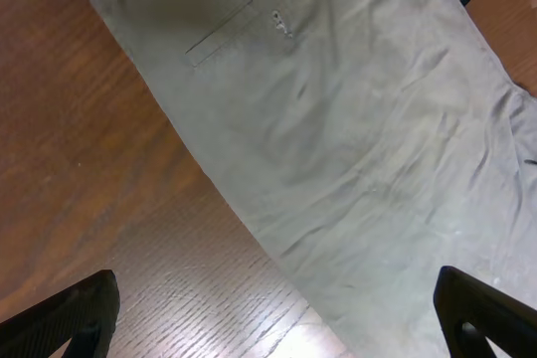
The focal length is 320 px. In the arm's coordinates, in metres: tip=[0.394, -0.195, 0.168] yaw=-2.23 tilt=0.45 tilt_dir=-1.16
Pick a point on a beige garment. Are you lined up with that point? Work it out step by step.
Beige garment: at (361, 128)
Where the gripper would land: (226, 213)
Offset right in the picture ≈ 0.104 m
Offset up in the picture ≈ 0.068 m
Picture right, in the arm's axes = (cos(yaw), sin(yaw)) = (cos(-2.23), sin(-2.23)) = (-0.612, -0.790)
Picture up, in the arm's axes = (-sin(yaw), cos(yaw)) = (0.790, -0.612)
Move = offset right · picture right + offset up · picture up = 0.104 · (-0.612, -0.790) + 0.068 · (0.790, -0.612) = (-0.010, -0.124) m
Target = tip + move = (0.394, -0.195) + (-0.010, -0.124) = (0.384, -0.319) m
Length of the move = √((-0.010)² + (-0.124)²) = 0.124 m
Lined up (within 0.02 m)? 0.124 ≥ 0.02, so no
